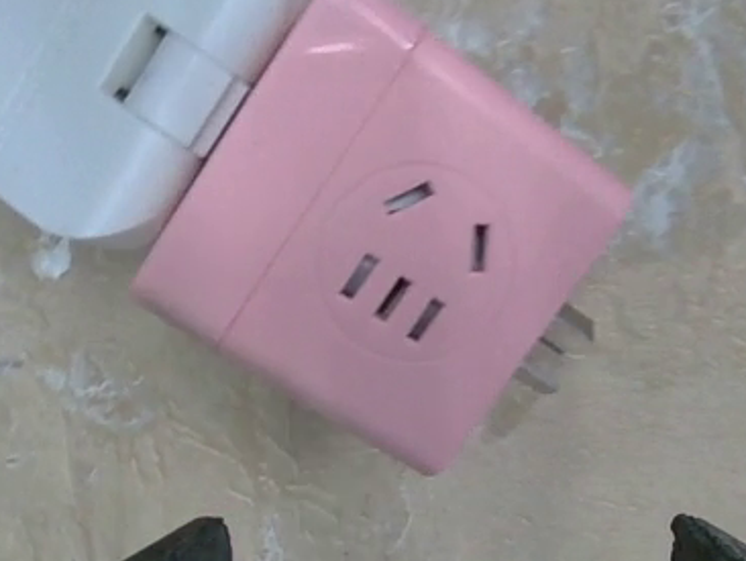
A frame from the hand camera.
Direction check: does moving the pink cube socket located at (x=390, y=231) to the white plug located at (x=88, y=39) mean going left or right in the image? left
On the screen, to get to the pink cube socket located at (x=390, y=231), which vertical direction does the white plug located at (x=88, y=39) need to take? down
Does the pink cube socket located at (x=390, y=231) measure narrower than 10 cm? yes
